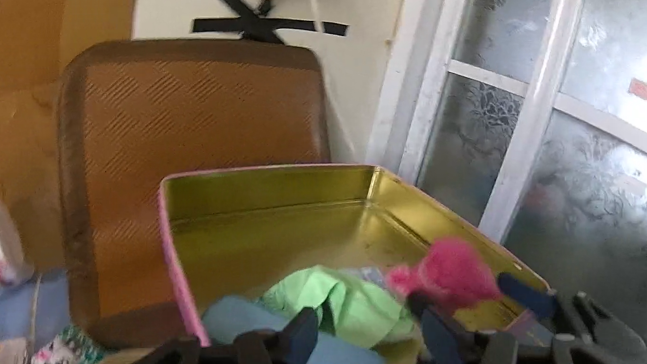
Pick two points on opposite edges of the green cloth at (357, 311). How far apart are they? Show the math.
Actual size ≈ 12.6 cm
Edge pixels: (280, 281), (413, 333)
Size in the image = √((413 − 280)² + (333 − 281)²) = 143 px
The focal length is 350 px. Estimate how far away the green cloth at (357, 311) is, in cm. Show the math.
Depth = focal length × actual size ÷ size in the image = 350 × 12.6 ÷ 143 = 30.8 cm
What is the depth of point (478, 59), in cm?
49.2
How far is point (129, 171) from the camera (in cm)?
30.8
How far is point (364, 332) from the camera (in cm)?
28.6
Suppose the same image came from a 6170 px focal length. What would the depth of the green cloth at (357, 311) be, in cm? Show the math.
Depth = focal length × actual size ÷ size in the image = 6170 × 12.6 ÷ 143 = 543.7 cm
